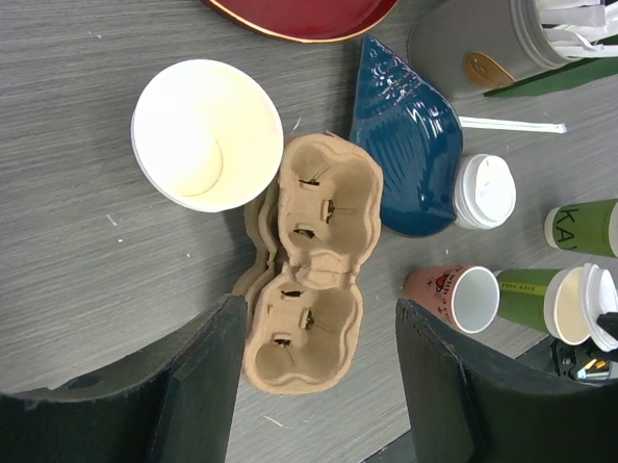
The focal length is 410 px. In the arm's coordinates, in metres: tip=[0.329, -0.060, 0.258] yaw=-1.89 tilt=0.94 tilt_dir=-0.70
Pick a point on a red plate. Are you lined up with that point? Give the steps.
Red plate: pixel (310, 21)
Spot straight below the gripper: (197, 265)
Error right in the image ≈ 0.105 m
Error up in the image ≈ 0.236 m
Image right, in the arm's axes = (cos(yaw), sin(yaw)) = (cos(-1.89), sin(-1.89)) = (-0.314, -0.949)
Image up, in the arm's axes = (-sin(yaw), cos(yaw)) = (0.949, -0.314)
Move = error right * image right + error up * image up = 0.105 * (-0.314, -0.949) + 0.236 * (0.949, -0.314) = (0.191, -0.174) m
Target = tip + move = (0.329, -0.060) + (0.191, -0.174) = (0.520, -0.234) m
Length of the move = sqrt(0.191^2 + (-0.174)^2) = 0.258 m
Lined up (within 0.02 m)? 0.258 >= 0.02, so no
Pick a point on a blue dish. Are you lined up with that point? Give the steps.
Blue dish: pixel (405, 124)
Spot straight below the gripper: (197, 265)
Error right in the image ≈ 0.212 m
Error up in the image ≈ 0.146 m
Image right, in the arm's axes = (cos(yaw), sin(yaw)) = (cos(-1.89), sin(-1.89)) = (-0.314, -0.949)
Image up, in the arm's axes = (-sin(yaw), cos(yaw)) = (0.949, -0.314)
Move = error right * image right + error up * image up = 0.212 * (-0.314, -0.949) + 0.146 * (0.949, -0.314) = (0.072, -0.247) m
Target = tip + move = (0.329, -0.060) + (0.072, -0.247) = (0.401, -0.307) m
Length of the move = sqrt(0.072^2 + (-0.247)^2) = 0.257 m
Lined up (within 0.02 m)? 0.257 >= 0.02, so no
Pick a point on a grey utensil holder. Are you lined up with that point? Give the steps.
Grey utensil holder: pixel (471, 47)
Spot straight below the gripper: (197, 265)
Error right in the image ≈ 0.239 m
Error up in the image ≈ 0.207 m
Image right, in the arm's axes = (cos(yaw), sin(yaw)) = (cos(-1.89), sin(-1.89)) = (-0.314, -0.949)
Image up, in the arm's axes = (-sin(yaw), cos(yaw)) = (0.949, -0.314)
Move = error right * image right + error up * image up = 0.239 * (-0.314, -0.949) + 0.207 * (0.949, -0.314) = (0.121, -0.292) m
Target = tip + move = (0.329, -0.060) + (0.121, -0.292) = (0.450, -0.352) m
Length of the move = sqrt(0.121^2 + (-0.292)^2) = 0.316 m
Lined up (within 0.02 m)? 0.316 >= 0.02, so no
